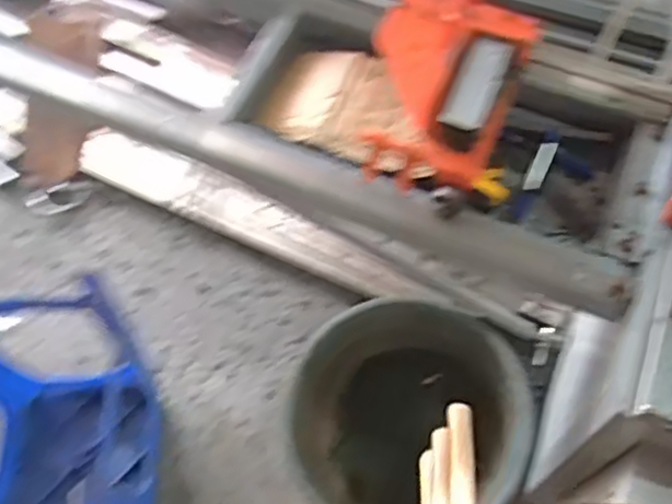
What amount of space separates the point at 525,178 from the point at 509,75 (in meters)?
0.134

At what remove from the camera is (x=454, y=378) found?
137.7cm

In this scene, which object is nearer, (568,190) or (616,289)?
(616,289)

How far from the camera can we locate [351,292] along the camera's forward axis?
152.6 centimetres

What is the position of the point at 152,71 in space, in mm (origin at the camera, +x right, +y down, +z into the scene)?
(-446, -445, 1808)

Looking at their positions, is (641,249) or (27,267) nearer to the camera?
(641,249)

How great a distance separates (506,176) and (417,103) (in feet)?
0.487

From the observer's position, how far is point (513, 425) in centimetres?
137.0

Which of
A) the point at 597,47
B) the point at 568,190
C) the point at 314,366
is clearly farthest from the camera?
the point at 597,47

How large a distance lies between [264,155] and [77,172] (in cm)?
95.8

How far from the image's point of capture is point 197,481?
1.392 m

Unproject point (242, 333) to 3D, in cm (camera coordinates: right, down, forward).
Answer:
(-17.7, 15.3, 149.0)

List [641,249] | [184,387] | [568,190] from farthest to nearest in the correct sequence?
[184,387] > [568,190] > [641,249]

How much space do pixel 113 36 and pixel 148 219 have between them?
21.64 inches

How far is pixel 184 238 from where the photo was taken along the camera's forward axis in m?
1.597

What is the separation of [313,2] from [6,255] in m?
1.017

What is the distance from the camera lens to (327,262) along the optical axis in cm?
151.2

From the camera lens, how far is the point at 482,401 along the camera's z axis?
54.16 inches

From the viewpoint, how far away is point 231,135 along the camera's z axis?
0.893 metres

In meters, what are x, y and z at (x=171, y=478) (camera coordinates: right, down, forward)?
(-0.287, 0.394, 1.409)

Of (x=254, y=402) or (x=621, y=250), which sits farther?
(x=254, y=402)

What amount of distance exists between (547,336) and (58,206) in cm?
106.6

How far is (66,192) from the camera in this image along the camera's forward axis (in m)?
1.685
